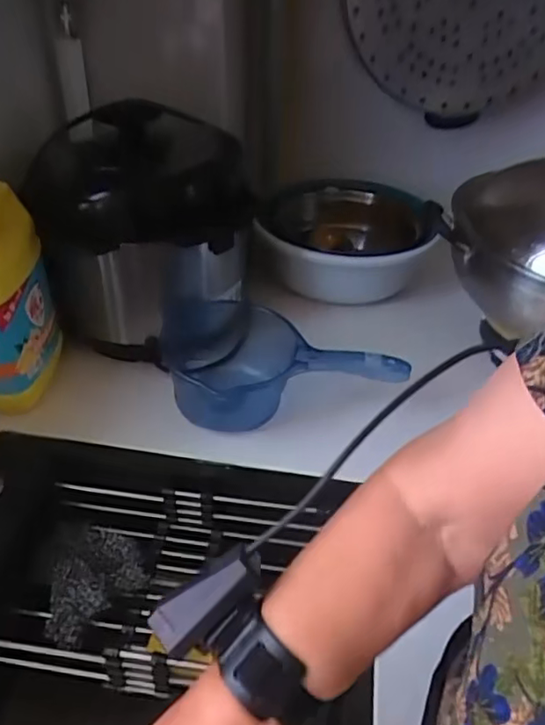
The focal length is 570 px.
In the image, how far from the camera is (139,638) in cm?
55.2

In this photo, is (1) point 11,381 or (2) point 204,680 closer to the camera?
(2) point 204,680

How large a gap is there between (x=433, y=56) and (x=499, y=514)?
0.748 m

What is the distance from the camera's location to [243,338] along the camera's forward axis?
73.8cm

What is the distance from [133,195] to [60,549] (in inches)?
15.50

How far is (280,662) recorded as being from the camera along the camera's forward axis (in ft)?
0.987

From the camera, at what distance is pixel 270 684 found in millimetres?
296

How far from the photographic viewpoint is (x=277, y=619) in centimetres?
31.2

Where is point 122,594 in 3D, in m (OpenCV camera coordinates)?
(-0.153, 0.238, 0.584)

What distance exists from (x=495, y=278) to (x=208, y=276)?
1.135ft

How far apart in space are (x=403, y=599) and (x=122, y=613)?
1.184 ft

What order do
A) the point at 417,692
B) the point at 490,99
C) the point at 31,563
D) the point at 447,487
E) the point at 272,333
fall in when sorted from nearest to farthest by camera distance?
the point at 447,487 → the point at 417,692 → the point at 31,563 → the point at 272,333 → the point at 490,99

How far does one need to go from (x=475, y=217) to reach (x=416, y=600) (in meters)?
0.519

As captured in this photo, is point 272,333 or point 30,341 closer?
point 30,341

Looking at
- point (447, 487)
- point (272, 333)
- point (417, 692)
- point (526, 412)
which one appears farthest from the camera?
point (272, 333)

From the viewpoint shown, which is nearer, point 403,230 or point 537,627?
point 537,627

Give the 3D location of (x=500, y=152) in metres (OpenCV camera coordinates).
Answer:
(0.346, -0.319, 0.864)

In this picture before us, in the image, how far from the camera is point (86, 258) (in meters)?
0.637

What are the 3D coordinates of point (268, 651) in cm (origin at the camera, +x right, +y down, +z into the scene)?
(-0.2, 15.4, 30.3)

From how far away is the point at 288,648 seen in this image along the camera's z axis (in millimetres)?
306

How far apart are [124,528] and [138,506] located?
0.031 m

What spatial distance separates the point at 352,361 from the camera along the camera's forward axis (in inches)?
25.28

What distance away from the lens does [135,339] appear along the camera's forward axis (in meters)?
0.709
